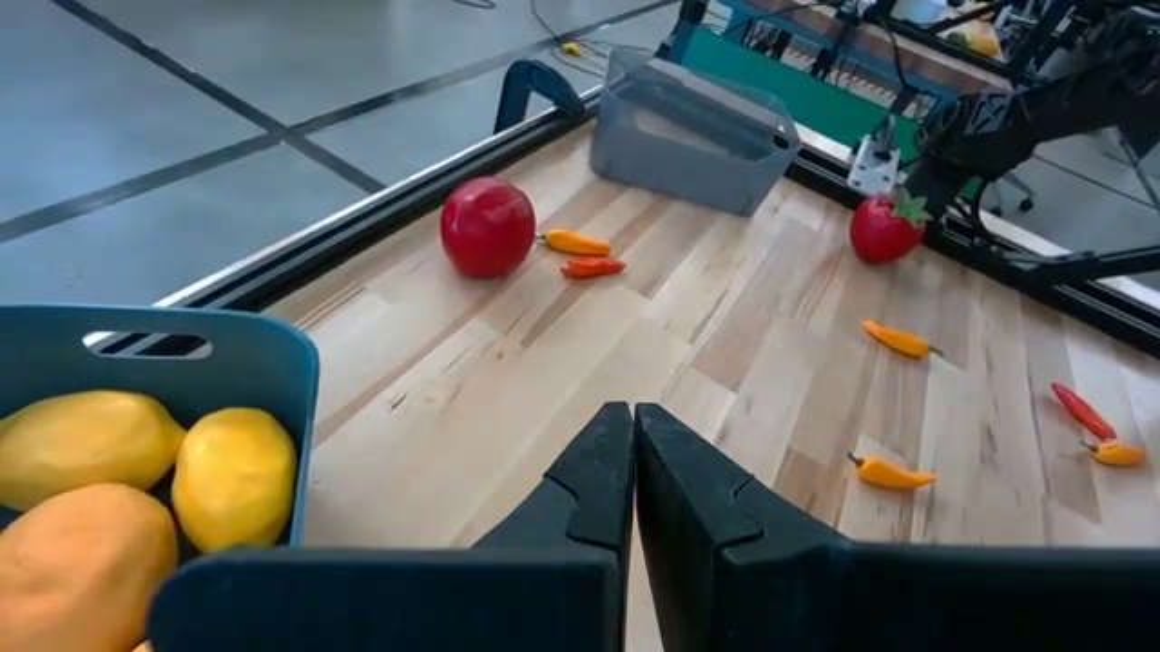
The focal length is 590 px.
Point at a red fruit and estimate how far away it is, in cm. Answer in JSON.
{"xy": [490, 216], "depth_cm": 40.0}
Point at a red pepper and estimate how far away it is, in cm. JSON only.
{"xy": [1077, 406], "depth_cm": 48.6}
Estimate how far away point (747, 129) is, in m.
0.656
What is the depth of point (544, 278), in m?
0.447
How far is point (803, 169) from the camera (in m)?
0.679
